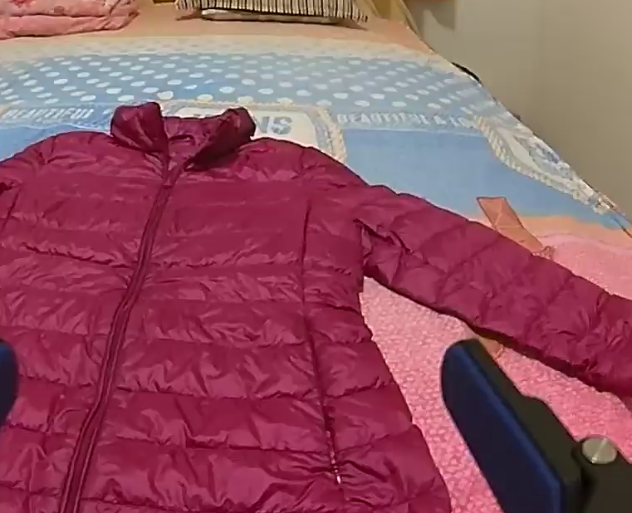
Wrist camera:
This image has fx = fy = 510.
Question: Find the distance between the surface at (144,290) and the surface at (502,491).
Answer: 376 mm

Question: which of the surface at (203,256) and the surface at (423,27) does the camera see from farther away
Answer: The surface at (423,27)

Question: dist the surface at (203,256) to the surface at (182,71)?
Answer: 707 mm

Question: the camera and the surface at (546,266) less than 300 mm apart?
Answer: Nope

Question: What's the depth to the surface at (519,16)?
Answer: 1987 mm

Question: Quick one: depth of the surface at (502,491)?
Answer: 91 mm

